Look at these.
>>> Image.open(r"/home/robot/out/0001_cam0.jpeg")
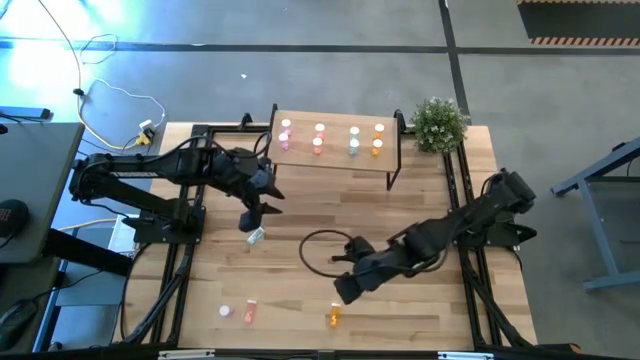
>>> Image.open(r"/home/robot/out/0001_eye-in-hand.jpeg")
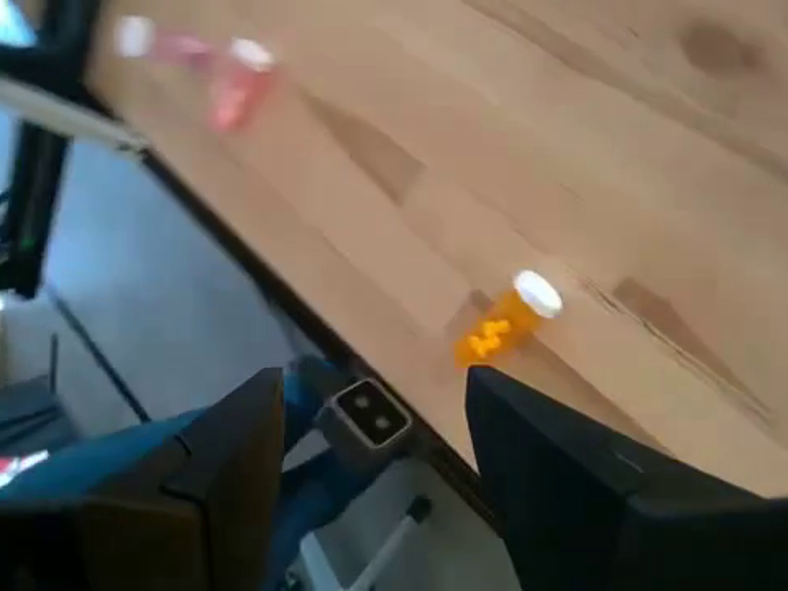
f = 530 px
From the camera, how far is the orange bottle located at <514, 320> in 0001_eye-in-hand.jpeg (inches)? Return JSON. {"estimate_in": 11.5}
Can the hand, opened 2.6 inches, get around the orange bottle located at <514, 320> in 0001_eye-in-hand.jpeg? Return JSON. {"estimate": true}
